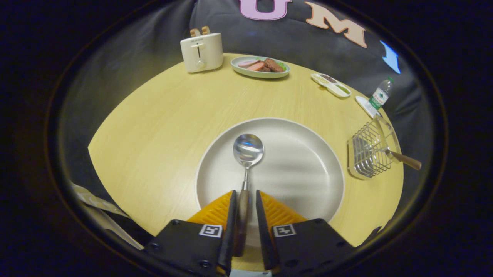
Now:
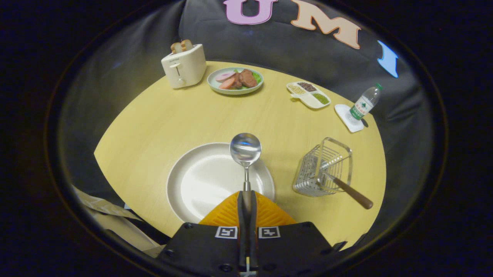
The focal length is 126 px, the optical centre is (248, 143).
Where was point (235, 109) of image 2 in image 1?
[269, 91]
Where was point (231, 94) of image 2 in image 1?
[261, 78]
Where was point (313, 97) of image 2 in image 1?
[337, 87]
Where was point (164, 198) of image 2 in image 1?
[185, 203]
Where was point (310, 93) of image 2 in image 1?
[333, 84]
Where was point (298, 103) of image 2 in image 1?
[325, 92]
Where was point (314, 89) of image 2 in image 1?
[334, 81]
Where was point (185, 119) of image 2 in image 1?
[209, 99]
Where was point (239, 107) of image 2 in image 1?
[273, 90]
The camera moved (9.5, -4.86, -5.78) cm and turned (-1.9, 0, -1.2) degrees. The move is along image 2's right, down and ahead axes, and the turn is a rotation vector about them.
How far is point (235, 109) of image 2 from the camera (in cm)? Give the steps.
Same point in image 1: (269, 91)
Lens distortion: too large to triangulate
Depth ~ 35.3 cm
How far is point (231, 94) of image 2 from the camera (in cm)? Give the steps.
Same point in image 1: (261, 78)
Lens distortion: too large to triangulate
Depth ~ 38.8 cm
